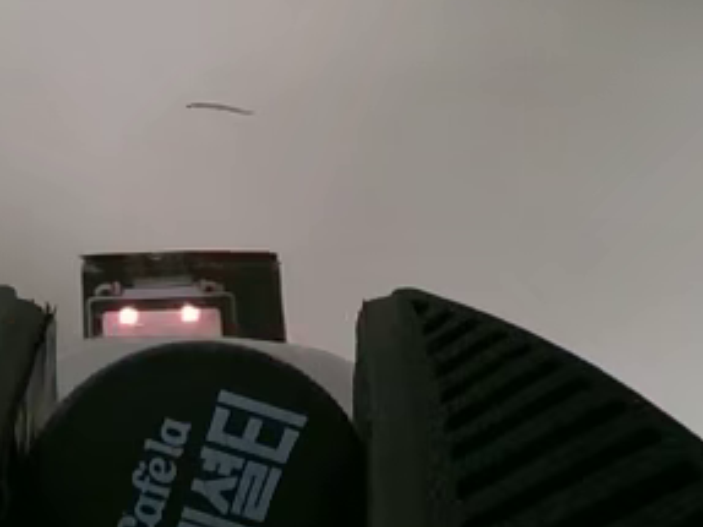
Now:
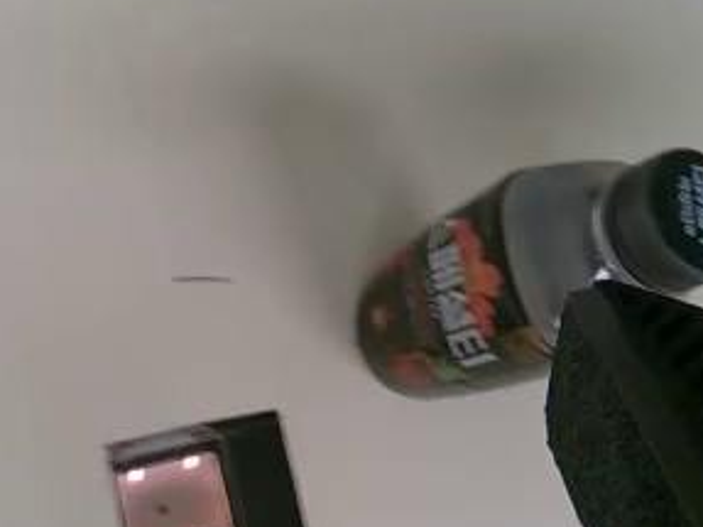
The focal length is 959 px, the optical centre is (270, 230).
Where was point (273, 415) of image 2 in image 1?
[272, 256]
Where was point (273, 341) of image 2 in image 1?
[288, 182]
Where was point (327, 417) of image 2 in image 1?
[336, 269]
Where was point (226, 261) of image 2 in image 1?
[249, 92]
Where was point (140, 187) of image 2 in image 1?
[167, 7]
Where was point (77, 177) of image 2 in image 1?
out of view
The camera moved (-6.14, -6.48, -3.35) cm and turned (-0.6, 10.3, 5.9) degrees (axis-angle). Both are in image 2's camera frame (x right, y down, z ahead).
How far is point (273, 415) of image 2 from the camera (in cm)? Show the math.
Match in image 1: (272, 256)
Lens distortion: small
Corrected for the turn = (272, 256) rotated by (0.6, -10.3, -5.9) degrees = (100, 255)
Parallax in x = 100 - 273 = -173 px
Pixels from centre = 100 - 270 = -170 px
Depth = (focal length * move right - pixels from centre * move ahead) / parallax = (959 * (-6.14) - (-170) * (-3.35)) / (-173) = (-5888.26 - 569.5) / (-173) = -6457.76 / (-173) = 37.3 cm
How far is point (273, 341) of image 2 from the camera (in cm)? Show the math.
Match in image 1: (288, 182)
Lens distortion: small
Corrected for the turn = (288, 182) rotated by (0.6, -10.3, -5.9) degrees = (109, 179)
Parallax in x = 109 - 273 = -164 px
Pixels from centre = 109 - 270 = -161 px
Depth = (focal length * move right - pixels from centre * move ahead) / parallax = (959 * (-6.14) - (-161) * (-3.35)) / (-164) = (-5888.26 - 539.35) / (-164) = -6427.61 / (-164) = 39.2 cm
